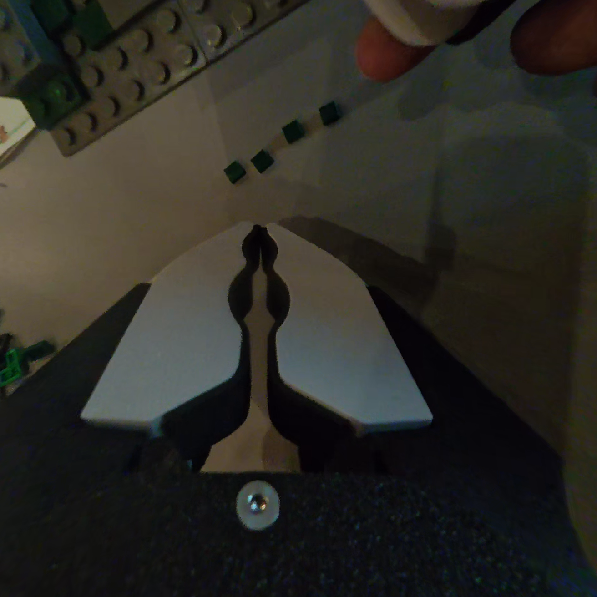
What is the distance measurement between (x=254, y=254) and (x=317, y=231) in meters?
0.050

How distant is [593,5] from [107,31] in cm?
11.1

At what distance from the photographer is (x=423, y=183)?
149mm

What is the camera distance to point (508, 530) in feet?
0.192

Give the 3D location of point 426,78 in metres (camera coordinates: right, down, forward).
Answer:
(0.053, -0.094, 0.147)

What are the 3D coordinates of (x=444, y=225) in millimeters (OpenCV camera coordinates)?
(56, -31, 147)

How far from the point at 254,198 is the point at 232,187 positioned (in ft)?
0.043

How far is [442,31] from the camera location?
84 mm

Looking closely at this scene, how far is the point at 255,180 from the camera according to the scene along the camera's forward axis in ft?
0.546

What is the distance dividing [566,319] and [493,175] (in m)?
0.057

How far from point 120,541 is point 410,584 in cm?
3.5

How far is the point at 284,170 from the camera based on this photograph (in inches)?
6.42

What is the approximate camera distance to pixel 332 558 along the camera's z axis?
1.96 inches

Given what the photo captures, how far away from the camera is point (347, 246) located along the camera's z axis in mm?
157

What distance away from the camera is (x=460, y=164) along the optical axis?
0.146 metres

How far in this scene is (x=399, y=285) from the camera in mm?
152

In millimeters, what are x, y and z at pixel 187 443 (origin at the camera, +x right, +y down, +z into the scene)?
(-21, 26, 71)
